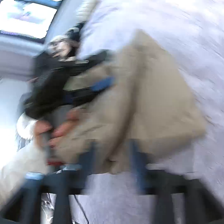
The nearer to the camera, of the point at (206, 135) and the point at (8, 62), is the point at (206, 135).
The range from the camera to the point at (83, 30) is 89 cm.
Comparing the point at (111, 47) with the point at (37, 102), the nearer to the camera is the point at (37, 102).
